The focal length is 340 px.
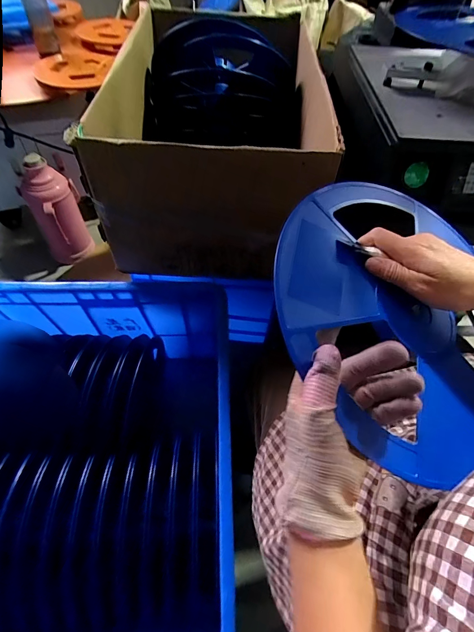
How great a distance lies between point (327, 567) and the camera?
0.233 metres

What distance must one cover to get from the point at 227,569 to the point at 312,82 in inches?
34.46

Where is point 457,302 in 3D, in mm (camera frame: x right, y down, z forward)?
(202, -13, 308)

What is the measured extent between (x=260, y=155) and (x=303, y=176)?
0.068 meters

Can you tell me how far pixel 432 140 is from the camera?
0.452m

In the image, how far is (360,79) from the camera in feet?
1.980

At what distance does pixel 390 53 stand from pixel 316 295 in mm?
641

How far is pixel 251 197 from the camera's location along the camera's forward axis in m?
0.503

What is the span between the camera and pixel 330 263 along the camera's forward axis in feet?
1.091

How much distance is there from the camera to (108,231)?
0.583 m

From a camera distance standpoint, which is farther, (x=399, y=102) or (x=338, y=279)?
(x=399, y=102)

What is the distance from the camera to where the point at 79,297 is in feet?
2.198

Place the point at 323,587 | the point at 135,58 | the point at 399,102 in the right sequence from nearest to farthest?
the point at 323,587, the point at 399,102, the point at 135,58

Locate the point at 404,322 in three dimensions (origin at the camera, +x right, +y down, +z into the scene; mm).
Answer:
(166, 6, 333)

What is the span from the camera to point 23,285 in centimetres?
63.8

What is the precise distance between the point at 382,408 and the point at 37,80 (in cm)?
136.9

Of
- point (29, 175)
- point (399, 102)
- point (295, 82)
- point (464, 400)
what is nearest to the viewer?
point (464, 400)

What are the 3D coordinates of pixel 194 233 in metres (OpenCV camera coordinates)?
(-0.073, -0.140, 0.574)

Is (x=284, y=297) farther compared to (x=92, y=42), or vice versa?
(x=92, y=42)

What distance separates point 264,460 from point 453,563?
0.299 m

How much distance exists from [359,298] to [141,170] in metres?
0.353

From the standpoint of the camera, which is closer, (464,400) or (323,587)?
(323,587)

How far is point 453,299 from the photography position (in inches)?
12.13
